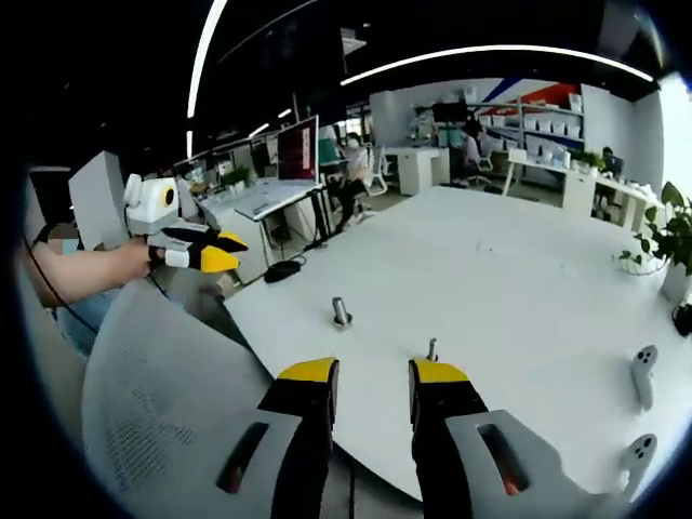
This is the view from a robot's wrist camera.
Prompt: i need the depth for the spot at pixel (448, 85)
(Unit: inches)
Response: It's 175.7 inches away.

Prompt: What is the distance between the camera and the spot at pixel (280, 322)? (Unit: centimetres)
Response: Looks like 45.4 centimetres.

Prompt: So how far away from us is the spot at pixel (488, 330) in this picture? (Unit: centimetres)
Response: Approximately 34.9 centimetres.

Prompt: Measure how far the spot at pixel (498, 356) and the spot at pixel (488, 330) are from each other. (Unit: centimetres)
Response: Just about 5.9 centimetres.

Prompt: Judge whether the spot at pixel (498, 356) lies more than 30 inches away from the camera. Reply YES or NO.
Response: NO.

